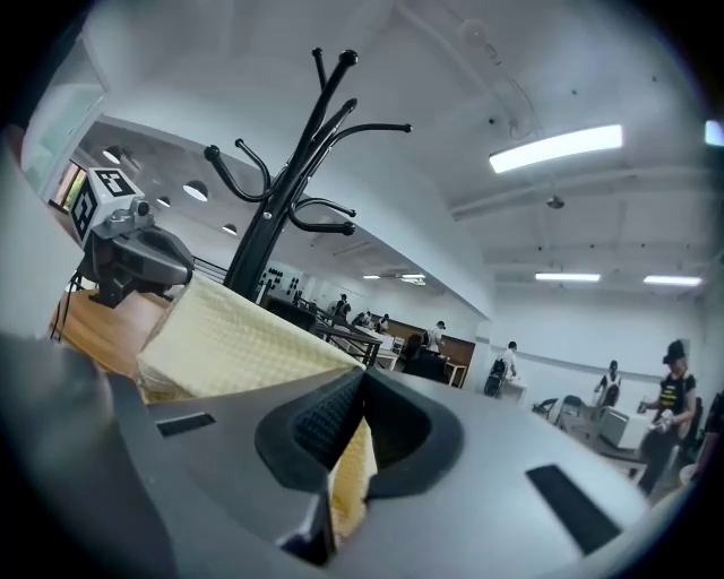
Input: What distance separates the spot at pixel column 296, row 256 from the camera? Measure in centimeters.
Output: 583.1 cm
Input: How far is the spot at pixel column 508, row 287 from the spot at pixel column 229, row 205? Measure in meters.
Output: 9.063 m
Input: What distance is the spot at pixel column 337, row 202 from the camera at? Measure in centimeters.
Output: 166.3 cm
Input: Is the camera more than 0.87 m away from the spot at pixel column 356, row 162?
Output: yes
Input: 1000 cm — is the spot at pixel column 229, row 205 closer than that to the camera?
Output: yes
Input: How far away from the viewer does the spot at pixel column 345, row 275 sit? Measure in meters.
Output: 6.459 m
